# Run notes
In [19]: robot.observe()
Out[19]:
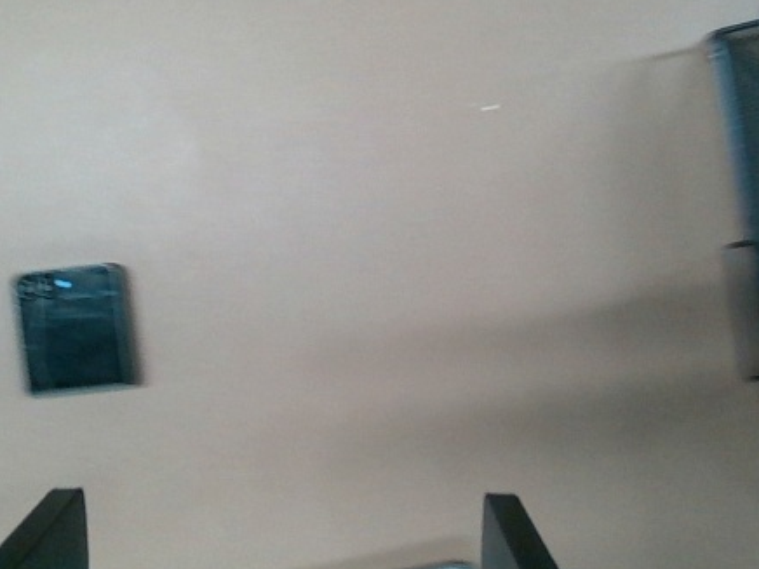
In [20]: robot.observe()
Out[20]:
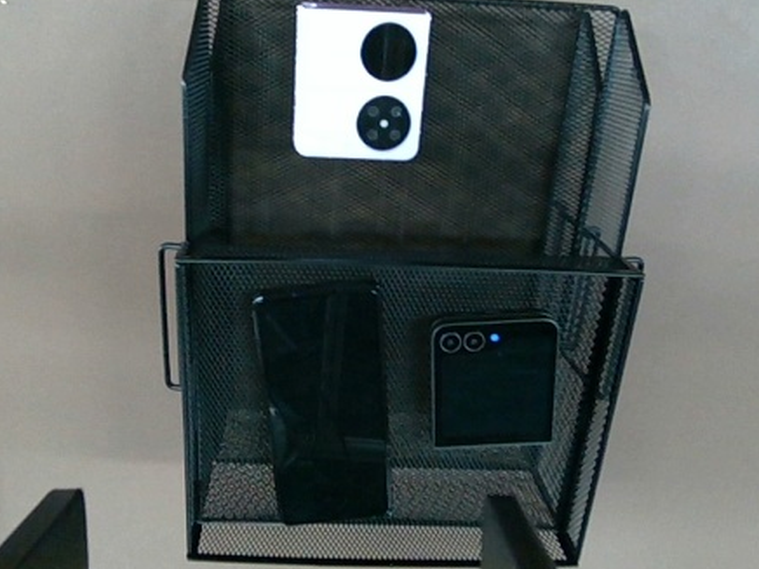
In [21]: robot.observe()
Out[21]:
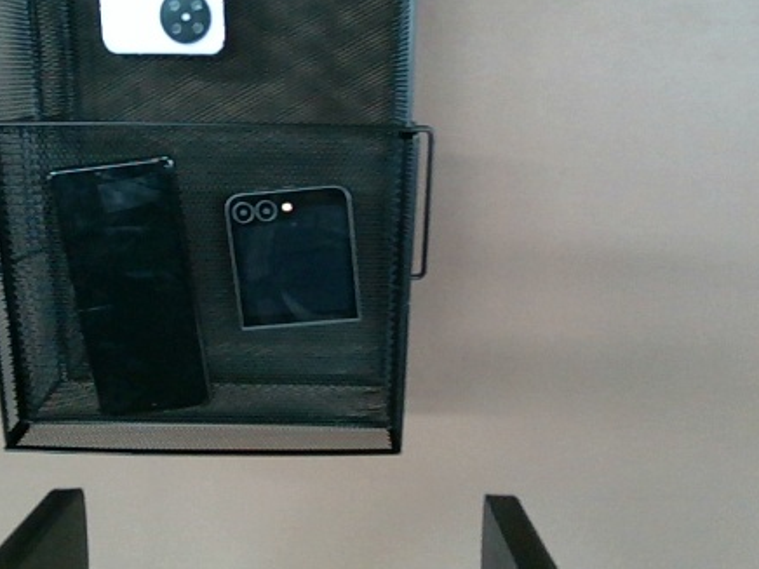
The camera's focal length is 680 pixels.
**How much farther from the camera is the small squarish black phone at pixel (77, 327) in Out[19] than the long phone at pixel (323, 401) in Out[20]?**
62 millimeters

